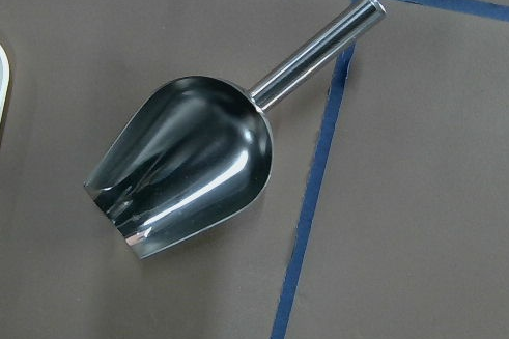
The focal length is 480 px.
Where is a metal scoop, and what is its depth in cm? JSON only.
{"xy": [189, 162], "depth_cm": 32.8}
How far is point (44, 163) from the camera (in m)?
0.37
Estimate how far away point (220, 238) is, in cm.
35.8
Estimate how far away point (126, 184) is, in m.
0.34
